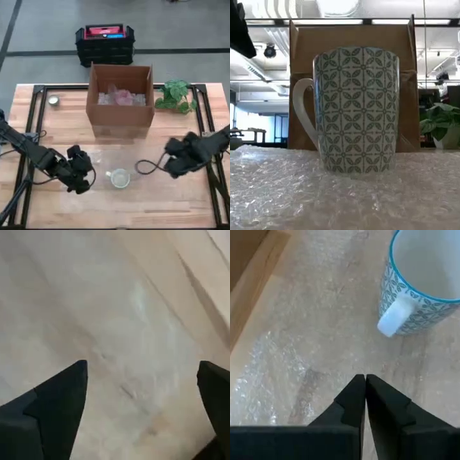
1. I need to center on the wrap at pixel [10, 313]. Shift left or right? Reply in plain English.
To center on the wrap at pixel [10, 313], the arm must translate left.
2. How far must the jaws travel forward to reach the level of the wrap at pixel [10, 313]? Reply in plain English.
The forward distance from the fingertips along the approach axis to the wrap at pixel [10, 313] is 11.4 cm.
